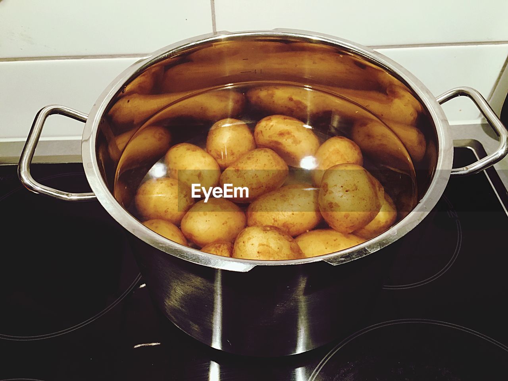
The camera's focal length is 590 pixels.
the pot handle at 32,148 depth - 422 mm
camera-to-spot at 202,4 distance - 531 mm
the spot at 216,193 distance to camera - 509 mm
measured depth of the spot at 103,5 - 526 mm
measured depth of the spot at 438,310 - 480 mm
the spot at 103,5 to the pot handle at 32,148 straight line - 172 mm
